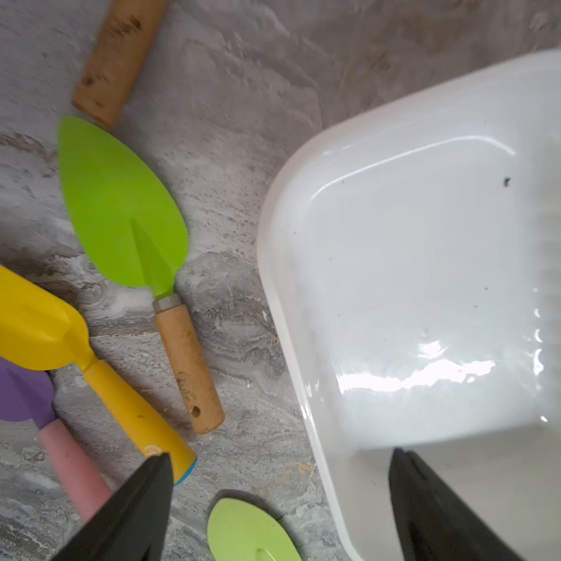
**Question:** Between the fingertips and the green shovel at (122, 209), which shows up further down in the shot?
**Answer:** The fingertips.

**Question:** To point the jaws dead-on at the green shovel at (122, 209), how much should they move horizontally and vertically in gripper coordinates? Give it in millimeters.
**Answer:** Left by 99mm, up by 40mm.

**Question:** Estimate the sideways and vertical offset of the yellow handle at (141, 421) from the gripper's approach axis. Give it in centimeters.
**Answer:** Left by 9.9cm, down by 9.2cm.

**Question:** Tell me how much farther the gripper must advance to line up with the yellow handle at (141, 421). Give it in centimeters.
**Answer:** 9.6cm.

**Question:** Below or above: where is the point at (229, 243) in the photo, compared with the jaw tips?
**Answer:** Above.

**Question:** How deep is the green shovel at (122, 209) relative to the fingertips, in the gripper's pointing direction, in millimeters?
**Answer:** 133mm.

